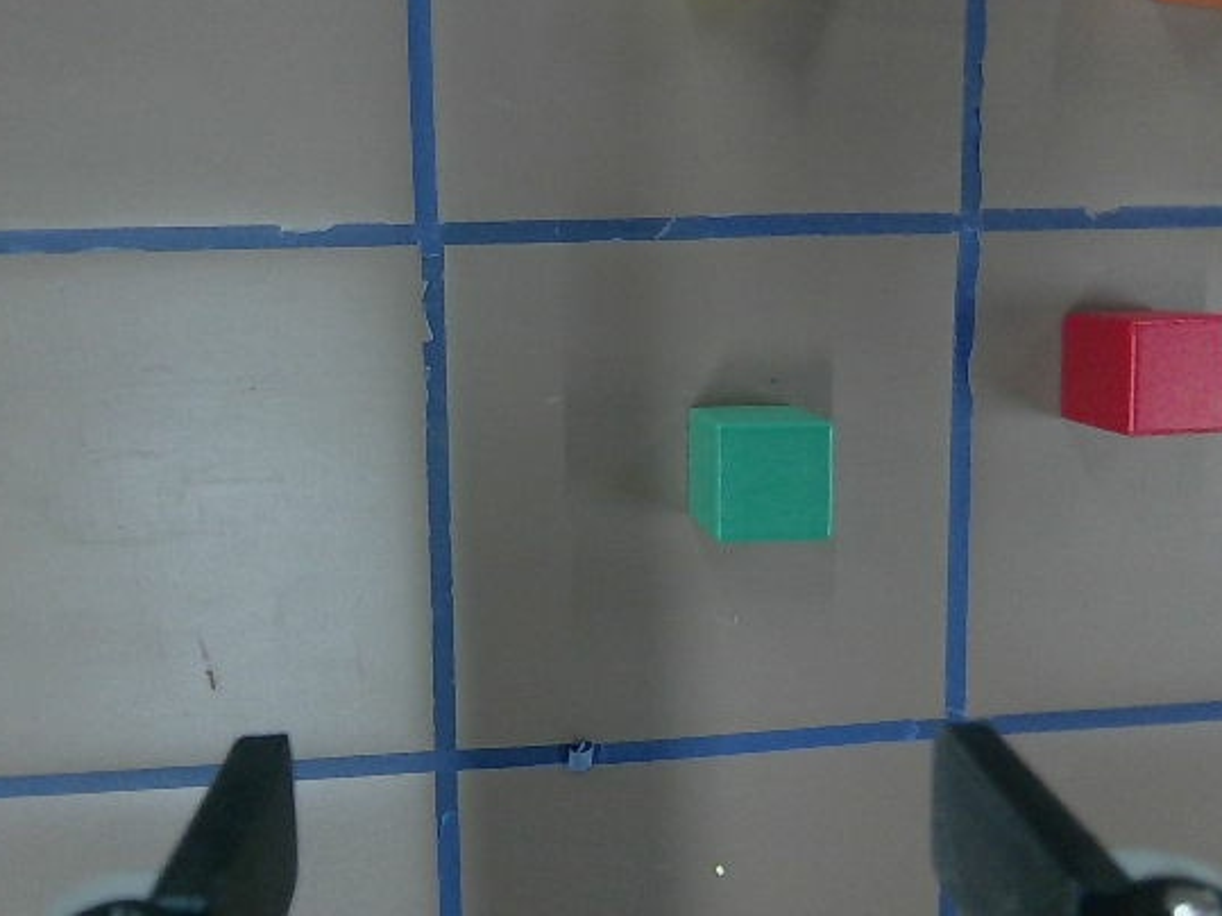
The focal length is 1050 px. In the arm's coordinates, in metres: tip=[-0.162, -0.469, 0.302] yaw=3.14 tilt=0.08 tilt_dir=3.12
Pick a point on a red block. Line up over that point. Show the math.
Red block: pixel (1143, 372)
Spot straight below the gripper: (496, 431)
Gap right in the image ≈ 0.268 m
Gap up in the image ≈ 0.026 m
Image right, in the arm's axes = (cos(yaw), sin(yaw)) = (cos(3.14), sin(3.14)) = (-1.000, 0.002)
Image up, in the arm's axes = (-sin(yaw), cos(yaw)) = (-0.002, -1.000)
Move = gap right · image right + gap up · image up = 0.268 · (-1.000, 0.002) + 0.026 · (-0.002, -1.000) = (-0.268, -0.025) m
Goal = tip + move = (-0.162, -0.469) + (-0.268, -0.025) = (-0.430, -0.494) m
Length of the move = √((-0.268)² + (-0.025)²) = 0.269 m
Lined up before the move (within 0.02 m)? 0.269 ≥ 0.02, so no
